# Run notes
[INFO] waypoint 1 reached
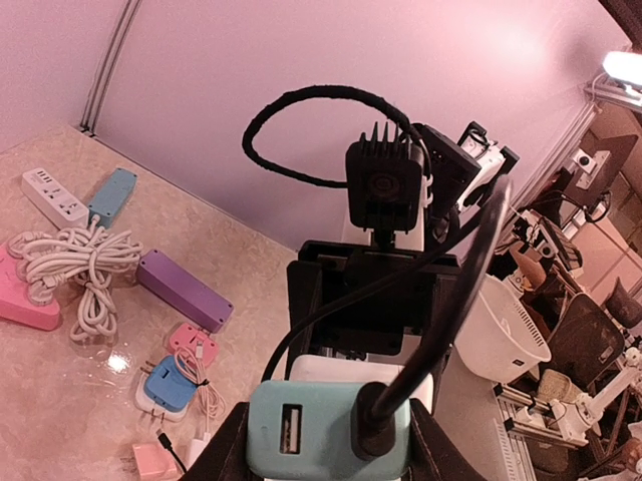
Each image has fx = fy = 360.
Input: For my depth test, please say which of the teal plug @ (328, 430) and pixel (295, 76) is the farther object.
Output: Pixel (295, 76), it's more distant.
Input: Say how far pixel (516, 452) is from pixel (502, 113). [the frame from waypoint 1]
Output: Best guess: 30.9 inches.
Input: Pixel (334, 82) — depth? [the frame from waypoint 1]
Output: I'd say 27.1 inches.
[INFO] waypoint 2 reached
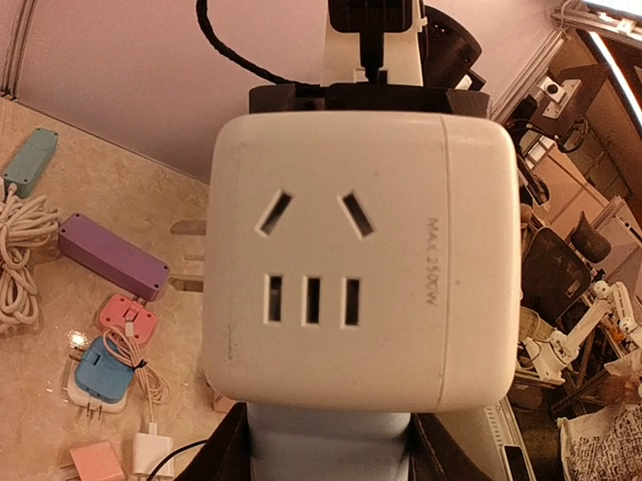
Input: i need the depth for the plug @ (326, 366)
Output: The depth is 2.2 inches.
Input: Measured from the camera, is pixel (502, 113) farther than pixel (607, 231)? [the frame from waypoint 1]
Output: no
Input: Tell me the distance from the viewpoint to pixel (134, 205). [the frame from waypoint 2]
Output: About 20.8 inches from the camera.
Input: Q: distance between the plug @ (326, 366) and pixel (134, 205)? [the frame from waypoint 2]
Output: That's roughly 22.5 inches.
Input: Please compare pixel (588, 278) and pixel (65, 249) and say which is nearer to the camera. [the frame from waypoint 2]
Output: Pixel (65, 249) sits closer.
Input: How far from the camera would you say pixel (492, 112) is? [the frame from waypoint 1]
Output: Somewhere near 27.0 inches.
